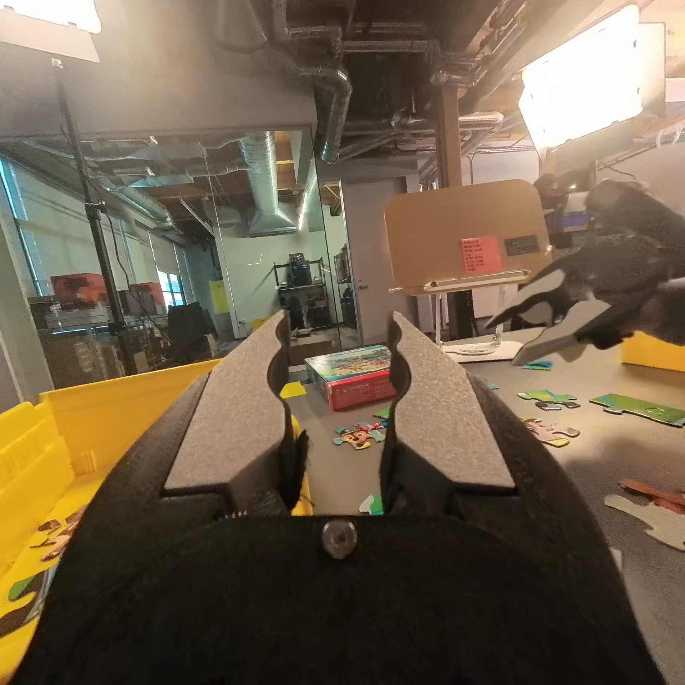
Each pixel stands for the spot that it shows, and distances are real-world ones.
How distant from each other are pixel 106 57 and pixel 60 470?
3451 millimetres

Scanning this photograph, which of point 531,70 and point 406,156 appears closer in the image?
point 531,70

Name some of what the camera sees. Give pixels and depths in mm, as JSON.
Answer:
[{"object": "yellow bin", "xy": [111, 400], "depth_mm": 342}]

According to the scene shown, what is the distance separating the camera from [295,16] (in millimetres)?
2244

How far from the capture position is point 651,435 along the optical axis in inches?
11.00

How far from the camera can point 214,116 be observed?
2488 millimetres

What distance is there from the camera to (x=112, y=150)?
306.9cm

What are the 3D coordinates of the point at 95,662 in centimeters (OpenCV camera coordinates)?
(-3.2, 4.2, 3.8)

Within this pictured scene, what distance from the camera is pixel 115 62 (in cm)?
229.0

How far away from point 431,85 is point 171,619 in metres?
3.92

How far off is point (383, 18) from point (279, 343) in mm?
3630

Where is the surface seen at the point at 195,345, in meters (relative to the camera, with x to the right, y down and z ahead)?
(-1.889, 0.044, 3.689)

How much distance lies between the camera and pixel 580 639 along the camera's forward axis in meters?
0.04

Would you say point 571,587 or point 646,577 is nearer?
point 571,587

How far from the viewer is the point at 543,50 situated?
2404mm

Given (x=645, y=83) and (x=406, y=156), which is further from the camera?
(x=406, y=156)

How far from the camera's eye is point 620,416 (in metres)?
0.32

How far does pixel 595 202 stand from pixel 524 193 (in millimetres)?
474
